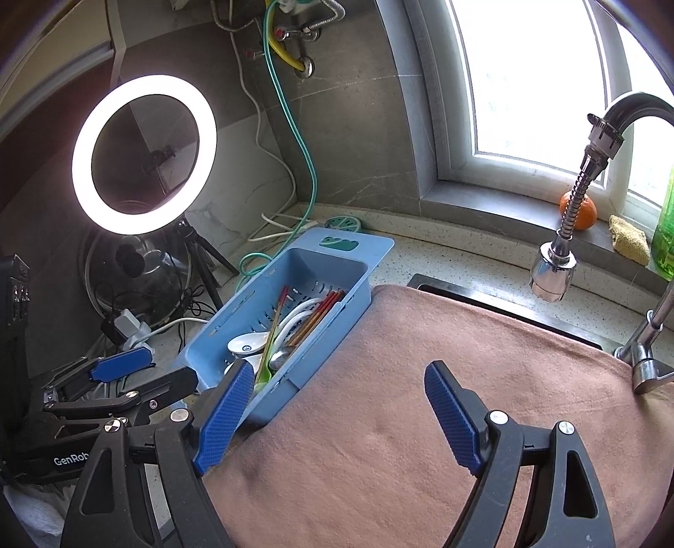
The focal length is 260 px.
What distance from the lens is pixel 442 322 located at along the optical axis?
0.311 m

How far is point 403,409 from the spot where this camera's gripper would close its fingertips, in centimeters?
16.0

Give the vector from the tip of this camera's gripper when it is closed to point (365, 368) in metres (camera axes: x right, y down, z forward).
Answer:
(0.030, 0.051, 0.165)

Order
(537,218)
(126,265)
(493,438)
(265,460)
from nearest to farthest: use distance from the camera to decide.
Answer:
(493,438), (265,460), (537,218), (126,265)

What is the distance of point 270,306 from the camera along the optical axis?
1.423 feet

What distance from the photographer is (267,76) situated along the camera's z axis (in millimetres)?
417

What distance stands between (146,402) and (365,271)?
30.8 cm

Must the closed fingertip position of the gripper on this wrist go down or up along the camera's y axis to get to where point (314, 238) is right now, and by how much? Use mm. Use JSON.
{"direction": "up", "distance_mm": 130}

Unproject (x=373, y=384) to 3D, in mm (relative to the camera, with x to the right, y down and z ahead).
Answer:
(39, 102, 277)

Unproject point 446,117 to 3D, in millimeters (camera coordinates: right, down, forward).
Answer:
(210, -343, 392)

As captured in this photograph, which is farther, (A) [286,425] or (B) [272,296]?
(B) [272,296]

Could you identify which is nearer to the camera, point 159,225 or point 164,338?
point 159,225

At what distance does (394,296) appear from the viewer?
36.4 cm

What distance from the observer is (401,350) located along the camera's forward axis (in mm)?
298

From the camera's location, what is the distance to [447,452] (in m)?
0.201

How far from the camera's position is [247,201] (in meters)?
0.560

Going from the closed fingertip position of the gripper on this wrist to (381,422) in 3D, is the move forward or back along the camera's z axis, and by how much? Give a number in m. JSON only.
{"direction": "forward", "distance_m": 0.115}

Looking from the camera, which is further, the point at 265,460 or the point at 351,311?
the point at 351,311

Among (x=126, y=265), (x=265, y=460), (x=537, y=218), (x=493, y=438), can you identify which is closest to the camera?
(x=493, y=438)

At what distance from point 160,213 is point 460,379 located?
0.489 meters

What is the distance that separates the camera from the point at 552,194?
1.121 ft

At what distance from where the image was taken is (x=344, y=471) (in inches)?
8.39

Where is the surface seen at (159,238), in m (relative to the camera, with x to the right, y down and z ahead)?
(-0.485, -0.148, 0.571)

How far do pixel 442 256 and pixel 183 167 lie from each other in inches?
19.94

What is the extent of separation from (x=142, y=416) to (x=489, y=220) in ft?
1.629

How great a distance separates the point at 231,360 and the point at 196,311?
18.8cm

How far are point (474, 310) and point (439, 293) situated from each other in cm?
9.8
